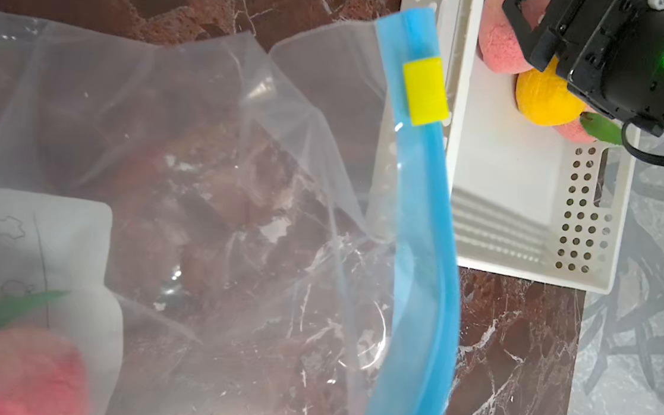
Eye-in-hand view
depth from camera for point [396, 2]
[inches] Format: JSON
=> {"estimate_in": 12.4}
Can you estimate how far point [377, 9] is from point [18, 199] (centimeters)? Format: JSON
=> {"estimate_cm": 24.4}
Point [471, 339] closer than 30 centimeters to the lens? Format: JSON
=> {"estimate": false}
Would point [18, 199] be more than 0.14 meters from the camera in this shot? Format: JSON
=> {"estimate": true}
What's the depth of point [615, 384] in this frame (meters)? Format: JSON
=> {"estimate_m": 0.600}
